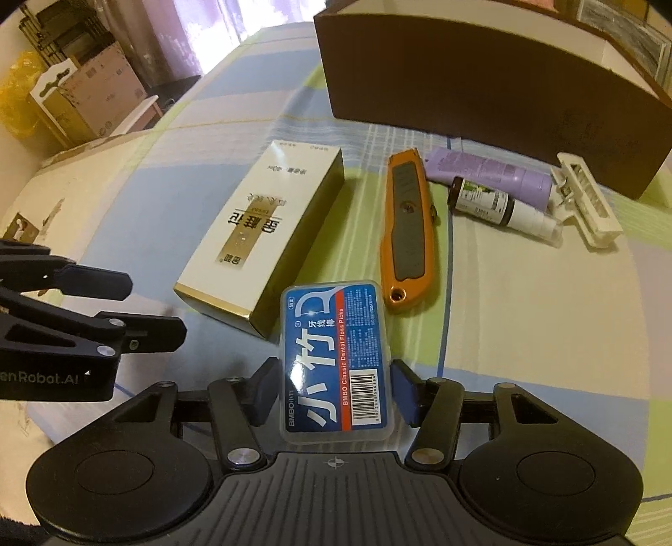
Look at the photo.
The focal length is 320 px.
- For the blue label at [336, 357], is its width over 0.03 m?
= Yep.
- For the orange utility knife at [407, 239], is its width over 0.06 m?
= Nope.
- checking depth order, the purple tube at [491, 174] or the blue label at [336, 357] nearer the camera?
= blue label
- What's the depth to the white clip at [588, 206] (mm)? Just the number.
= 176
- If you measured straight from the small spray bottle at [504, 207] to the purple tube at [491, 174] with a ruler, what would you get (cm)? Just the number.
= 3.2
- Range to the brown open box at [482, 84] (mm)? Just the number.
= 195
